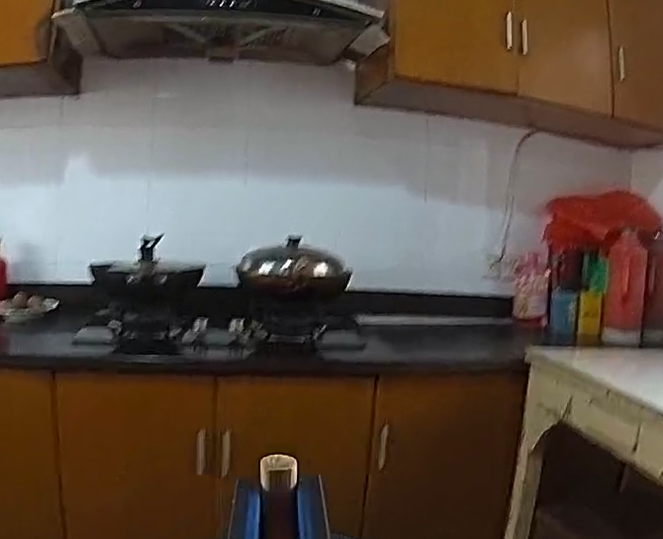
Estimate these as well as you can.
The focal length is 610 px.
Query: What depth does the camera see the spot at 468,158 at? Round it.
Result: ~2.0 m
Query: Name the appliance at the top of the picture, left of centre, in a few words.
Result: A range hood
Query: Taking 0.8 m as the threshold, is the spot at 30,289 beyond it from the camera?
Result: Yes
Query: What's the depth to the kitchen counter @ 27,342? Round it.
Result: ~1.3 m
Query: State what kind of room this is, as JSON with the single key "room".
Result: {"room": "kitchen"}
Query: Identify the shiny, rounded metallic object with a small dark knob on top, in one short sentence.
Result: It is a pan covered with a domed lid.
